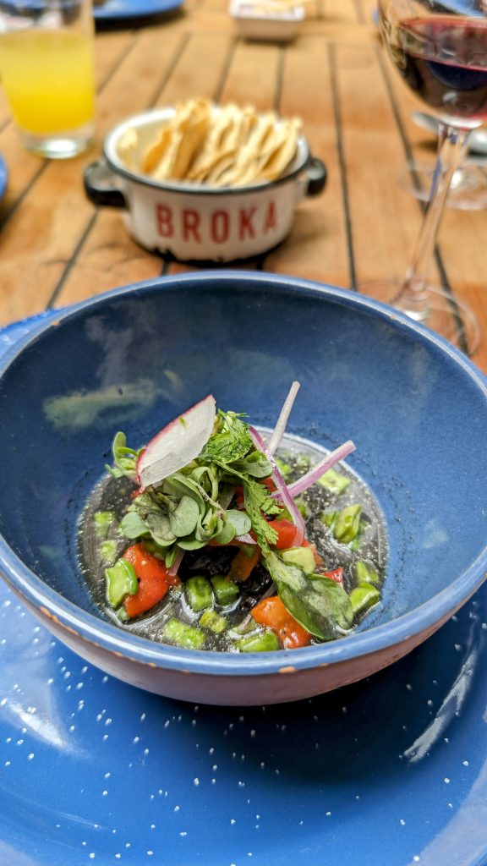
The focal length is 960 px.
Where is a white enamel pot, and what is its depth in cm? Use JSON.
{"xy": [199, 205], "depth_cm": 46.3}
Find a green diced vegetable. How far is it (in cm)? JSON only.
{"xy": [119, 582], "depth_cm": 31.6}
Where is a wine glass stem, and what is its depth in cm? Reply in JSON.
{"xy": [433, 216], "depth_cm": 45.1}
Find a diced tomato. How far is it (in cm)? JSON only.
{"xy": [146, 580], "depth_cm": 31.6}
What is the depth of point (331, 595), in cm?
30.0
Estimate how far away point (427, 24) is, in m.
0.38
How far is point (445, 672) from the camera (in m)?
0.29
